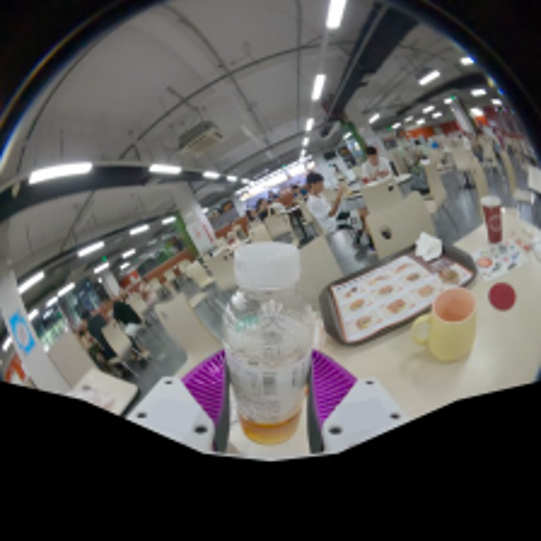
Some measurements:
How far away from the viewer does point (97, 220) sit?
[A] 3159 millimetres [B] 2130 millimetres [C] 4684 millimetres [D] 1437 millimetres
C
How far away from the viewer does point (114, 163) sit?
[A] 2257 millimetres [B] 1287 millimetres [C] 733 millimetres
A
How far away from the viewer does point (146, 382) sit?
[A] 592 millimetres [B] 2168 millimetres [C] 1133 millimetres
B
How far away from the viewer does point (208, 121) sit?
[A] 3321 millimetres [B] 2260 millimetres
A
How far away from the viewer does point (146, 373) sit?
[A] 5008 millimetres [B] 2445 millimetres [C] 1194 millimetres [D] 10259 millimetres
B
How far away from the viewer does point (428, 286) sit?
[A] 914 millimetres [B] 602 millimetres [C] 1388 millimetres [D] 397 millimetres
D
